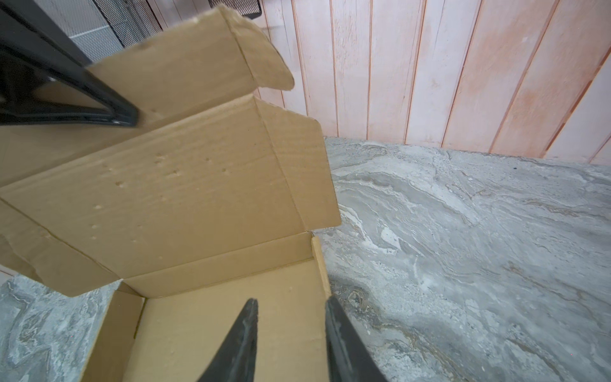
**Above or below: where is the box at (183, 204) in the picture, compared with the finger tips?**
Above

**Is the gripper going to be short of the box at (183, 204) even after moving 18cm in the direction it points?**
No

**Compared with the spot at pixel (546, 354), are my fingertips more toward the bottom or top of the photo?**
Top

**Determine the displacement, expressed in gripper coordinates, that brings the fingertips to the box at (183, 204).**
Left 10.3cm, then down 2.3cm, then forward 12.1cm

